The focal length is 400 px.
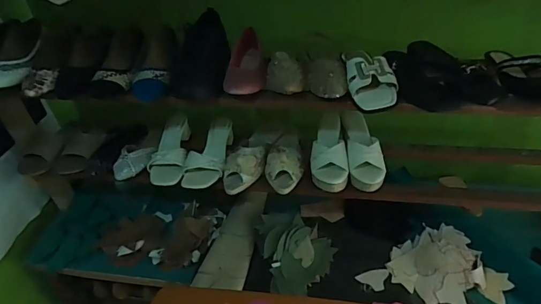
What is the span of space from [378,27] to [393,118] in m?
0.273

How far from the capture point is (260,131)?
3.540 ft

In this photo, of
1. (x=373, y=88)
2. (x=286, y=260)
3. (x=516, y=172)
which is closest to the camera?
(x=373, y=88)

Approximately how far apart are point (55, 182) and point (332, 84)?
905mm

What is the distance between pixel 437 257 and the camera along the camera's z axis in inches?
37.89

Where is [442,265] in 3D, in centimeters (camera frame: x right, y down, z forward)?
(41.1, 27.0, 95.1)

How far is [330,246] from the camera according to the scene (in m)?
1.046

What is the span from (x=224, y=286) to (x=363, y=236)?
1.297 feet

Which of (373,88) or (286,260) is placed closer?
(373,88)

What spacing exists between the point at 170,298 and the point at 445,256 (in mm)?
646

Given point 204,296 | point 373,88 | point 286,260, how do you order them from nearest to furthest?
point 373,88 < point 204,296 < point 286,260

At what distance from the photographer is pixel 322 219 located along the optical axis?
1.131m

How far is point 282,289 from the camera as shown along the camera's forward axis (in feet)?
3.178

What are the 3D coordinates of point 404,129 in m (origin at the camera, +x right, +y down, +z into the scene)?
(0.322, -0.053, 0.957)

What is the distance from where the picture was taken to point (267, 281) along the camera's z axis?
3.217ft

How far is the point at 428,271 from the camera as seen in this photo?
965 mm

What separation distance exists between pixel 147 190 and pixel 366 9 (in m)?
0.837

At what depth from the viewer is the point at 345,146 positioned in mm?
908

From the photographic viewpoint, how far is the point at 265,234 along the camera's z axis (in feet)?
3.334

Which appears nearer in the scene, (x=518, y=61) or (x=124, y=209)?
(x=518, y=61)

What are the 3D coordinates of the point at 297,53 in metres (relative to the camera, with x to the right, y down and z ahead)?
(0.060, -0.223, 0.899)

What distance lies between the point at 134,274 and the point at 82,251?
0.196 m

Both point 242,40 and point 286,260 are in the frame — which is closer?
point 242,40
